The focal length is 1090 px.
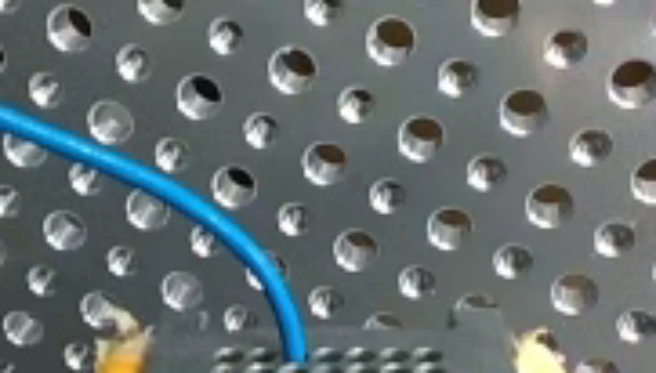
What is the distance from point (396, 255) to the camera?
0.733 ft

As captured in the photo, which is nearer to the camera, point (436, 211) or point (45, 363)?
point (436, 211)

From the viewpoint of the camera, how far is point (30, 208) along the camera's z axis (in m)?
0.232

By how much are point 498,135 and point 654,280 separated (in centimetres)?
4.3

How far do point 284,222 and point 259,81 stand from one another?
0.031m

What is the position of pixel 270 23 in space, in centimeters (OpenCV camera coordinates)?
(-1.1, -3.1, 20.8)

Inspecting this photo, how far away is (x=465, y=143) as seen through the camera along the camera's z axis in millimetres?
212

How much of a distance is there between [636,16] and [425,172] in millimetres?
48

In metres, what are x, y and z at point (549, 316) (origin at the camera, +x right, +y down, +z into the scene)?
(0.045, 0.027, 0.223)

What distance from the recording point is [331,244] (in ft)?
0.738

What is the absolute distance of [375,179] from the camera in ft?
0.714

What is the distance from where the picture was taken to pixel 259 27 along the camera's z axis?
20.9 cm

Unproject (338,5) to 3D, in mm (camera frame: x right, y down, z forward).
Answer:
(2, -34, 207)

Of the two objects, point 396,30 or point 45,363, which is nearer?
point 396,30

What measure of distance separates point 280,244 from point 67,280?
0.163ft

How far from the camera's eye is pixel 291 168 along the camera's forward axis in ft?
0.720

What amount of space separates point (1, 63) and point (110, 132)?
0.026 metres

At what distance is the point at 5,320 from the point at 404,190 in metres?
0.097

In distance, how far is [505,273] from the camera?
0.222 metres

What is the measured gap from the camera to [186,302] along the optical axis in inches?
9.32
